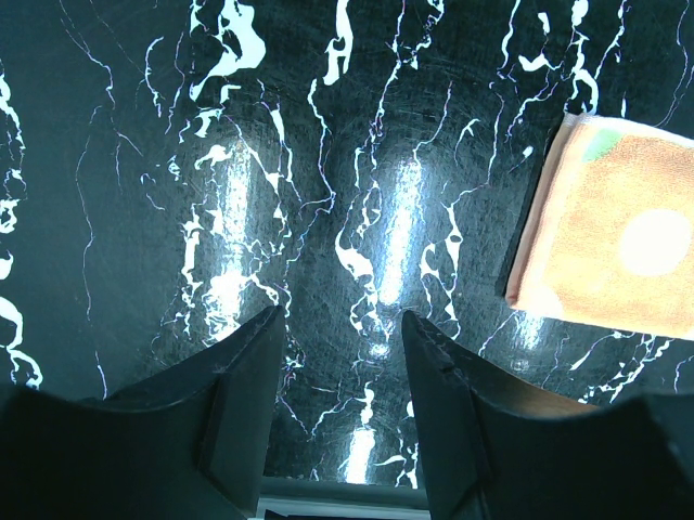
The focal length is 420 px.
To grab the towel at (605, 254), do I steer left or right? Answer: My answer: right.
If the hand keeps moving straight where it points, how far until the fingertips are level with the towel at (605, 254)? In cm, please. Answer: About 9.5 cm.
